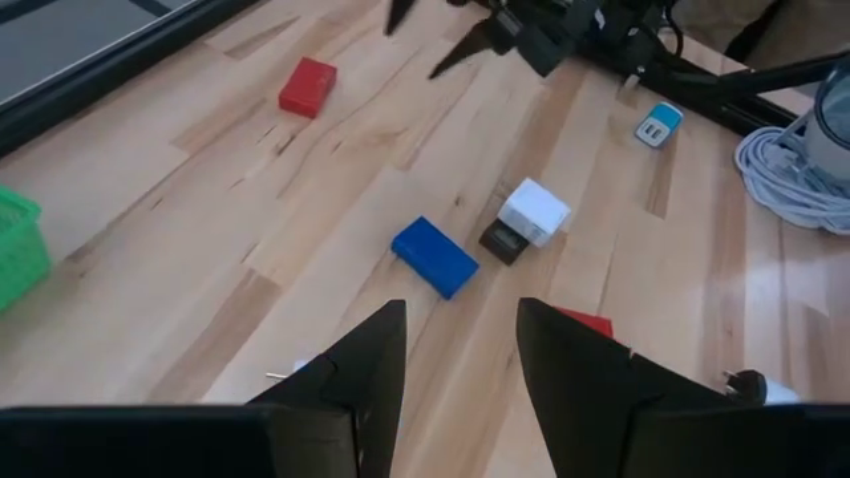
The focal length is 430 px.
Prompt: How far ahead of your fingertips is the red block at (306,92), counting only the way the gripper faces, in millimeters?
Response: 320 millimeters.

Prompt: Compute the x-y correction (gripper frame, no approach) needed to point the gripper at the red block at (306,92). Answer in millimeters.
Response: 123 millimeters to the left and 52 millimeters up.

